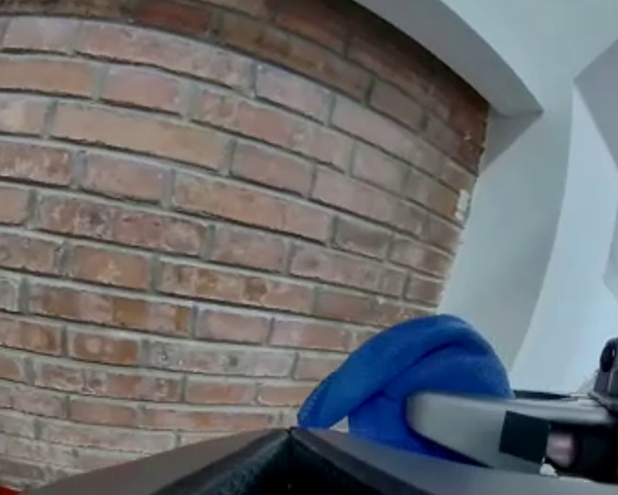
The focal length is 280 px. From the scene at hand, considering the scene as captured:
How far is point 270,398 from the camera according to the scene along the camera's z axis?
0.439 m

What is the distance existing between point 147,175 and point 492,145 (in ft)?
2.118

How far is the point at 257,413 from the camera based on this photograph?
1.423ft

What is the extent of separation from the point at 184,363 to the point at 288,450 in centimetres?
35.3

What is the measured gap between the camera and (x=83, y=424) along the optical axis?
0.309 m

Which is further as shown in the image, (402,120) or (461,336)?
(402,120)

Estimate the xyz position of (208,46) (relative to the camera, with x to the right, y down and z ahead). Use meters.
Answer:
(-0.129, -0.277, 0.330)

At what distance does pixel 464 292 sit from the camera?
52.7 cm

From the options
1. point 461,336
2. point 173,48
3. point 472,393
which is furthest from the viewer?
point 173,48

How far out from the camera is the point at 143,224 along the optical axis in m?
0.331

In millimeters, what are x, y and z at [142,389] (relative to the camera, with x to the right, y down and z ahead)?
(-259, 214, 348)

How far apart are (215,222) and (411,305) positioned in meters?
0.403

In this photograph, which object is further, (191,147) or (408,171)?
(408,171)

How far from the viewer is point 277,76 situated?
0.374 metres

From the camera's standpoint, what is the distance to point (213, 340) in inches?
15.27

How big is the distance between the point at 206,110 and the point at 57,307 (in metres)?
0.336

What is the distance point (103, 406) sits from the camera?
32.3cm

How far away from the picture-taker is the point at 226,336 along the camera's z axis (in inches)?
15.51

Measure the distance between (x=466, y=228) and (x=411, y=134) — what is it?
23.5 centimetres

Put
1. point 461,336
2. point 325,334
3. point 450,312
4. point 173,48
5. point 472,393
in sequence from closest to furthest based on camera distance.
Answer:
point 472,393 < point 461,336 < point 173,48 < point 325,334 < point 450,312

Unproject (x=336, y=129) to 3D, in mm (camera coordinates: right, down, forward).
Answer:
(43, -182, 419)

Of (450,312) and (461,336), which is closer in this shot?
(461,336)
